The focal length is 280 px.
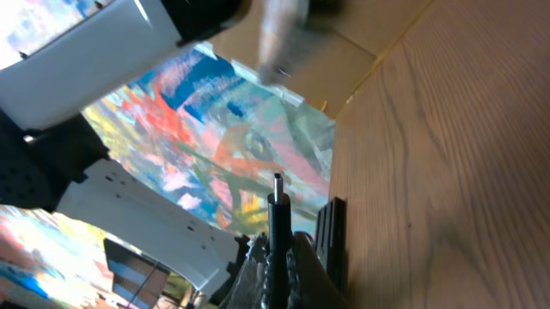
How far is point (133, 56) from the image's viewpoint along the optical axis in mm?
218

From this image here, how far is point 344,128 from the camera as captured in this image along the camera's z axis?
69.6 centimetres

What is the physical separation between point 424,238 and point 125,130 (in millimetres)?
1072

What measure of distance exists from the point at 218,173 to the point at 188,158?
131mm

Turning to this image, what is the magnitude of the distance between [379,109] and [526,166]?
33.8cm

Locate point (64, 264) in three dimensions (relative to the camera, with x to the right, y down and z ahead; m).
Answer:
(-1.613, 0.864, 2.134)

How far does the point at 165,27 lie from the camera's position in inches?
8.13

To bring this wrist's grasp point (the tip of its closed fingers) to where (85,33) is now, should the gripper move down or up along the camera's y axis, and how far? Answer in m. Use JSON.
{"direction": "up", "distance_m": 0.127}

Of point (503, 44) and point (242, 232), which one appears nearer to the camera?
point (503, 44)

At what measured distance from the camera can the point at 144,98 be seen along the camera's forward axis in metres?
0.937

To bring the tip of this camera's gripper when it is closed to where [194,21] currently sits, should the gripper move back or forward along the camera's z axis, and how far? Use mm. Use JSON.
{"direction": "forward", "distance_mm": 110}

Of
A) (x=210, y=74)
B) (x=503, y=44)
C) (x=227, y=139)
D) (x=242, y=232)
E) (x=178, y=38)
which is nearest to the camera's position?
(x=178, y=38)

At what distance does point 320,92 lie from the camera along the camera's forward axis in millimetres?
769

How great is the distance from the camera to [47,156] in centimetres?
27.3

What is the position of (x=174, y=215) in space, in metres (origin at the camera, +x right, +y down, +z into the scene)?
(-0.115, 0.072, 0.323)

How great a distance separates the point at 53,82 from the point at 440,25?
0.572 m

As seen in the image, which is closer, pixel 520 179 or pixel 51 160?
pixel 520 179

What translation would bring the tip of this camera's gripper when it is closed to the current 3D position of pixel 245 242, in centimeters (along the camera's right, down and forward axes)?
(-3.5, 8.2, 26.9)

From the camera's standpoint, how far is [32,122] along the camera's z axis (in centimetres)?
25.1

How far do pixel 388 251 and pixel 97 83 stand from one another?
35.8 cm

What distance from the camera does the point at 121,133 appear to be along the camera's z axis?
108.1 centimetres

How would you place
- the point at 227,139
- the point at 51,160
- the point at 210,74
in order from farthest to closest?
the point at 227,139, the point at 210,74, the point at 51,160

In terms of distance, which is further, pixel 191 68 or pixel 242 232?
pixel 242 232

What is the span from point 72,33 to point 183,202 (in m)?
1.168

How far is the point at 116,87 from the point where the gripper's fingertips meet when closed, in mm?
219

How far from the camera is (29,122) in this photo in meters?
0.250

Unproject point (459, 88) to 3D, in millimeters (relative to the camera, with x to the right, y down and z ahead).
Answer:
(246, -85, 365)
